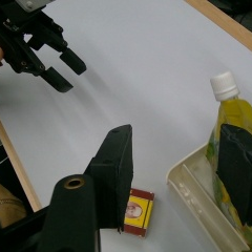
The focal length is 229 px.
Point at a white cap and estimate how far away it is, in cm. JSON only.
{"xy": [224, 83], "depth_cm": 19.2}
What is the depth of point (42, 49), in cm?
48.9
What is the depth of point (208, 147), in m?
0.332
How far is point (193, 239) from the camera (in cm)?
31.7
